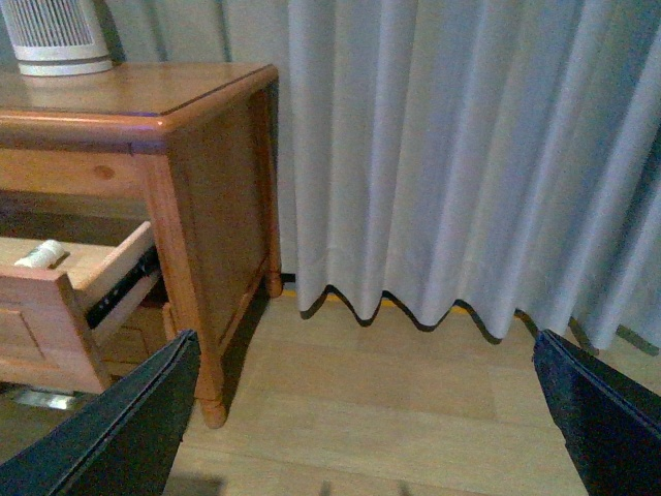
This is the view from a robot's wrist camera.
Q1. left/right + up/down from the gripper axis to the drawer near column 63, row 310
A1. left by 234 millimetres and down by 144 millimetres

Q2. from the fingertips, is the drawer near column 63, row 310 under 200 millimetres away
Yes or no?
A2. no

